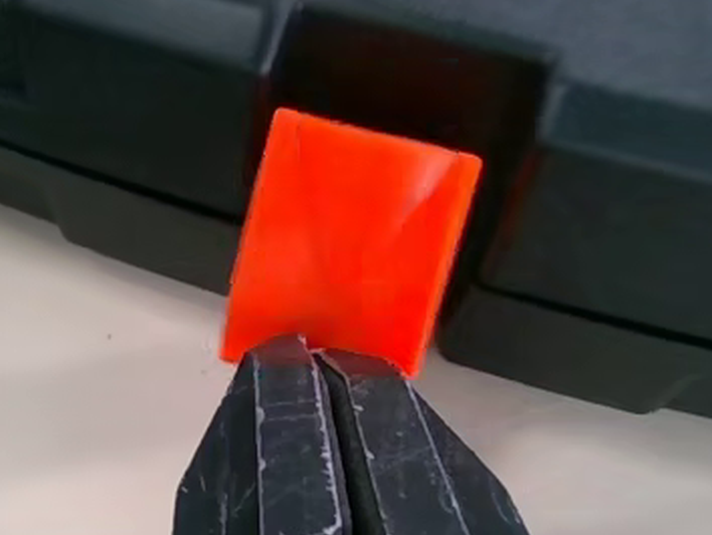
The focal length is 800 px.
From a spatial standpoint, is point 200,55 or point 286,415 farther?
point 200,55

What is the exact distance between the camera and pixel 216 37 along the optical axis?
11.8cm

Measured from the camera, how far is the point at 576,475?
0.140 m

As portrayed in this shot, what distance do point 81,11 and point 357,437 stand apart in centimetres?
8.4

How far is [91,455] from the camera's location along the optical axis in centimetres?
12.7

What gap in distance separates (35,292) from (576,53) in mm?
103

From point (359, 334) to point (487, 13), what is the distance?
0.050m

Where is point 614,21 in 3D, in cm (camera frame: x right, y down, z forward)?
(3.7, -3.5, 12.3)

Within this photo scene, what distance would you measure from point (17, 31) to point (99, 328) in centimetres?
5.4

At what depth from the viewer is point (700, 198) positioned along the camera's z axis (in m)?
0.116

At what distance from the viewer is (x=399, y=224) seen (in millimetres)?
108

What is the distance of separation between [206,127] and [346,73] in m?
0.023

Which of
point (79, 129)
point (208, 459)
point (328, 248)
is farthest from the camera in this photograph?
point (79, 129)

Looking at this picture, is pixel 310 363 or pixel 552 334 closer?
pixel 310 363

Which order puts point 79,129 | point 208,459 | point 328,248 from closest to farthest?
1. point 208,459
2. point 328,248
3. point 79,129

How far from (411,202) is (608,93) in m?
0.032

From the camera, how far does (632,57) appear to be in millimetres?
119

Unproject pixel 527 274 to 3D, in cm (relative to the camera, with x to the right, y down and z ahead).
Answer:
(2.7, 0.1, 13.0)

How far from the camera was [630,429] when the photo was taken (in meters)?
0.150

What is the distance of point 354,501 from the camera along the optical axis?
6.7 centimetres

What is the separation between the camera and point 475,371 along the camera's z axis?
0.505ft

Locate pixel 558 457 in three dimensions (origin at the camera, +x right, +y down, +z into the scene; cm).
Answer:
(3.6, 3.4, 14.3)

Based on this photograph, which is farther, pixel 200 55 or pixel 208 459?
pixel 200 55
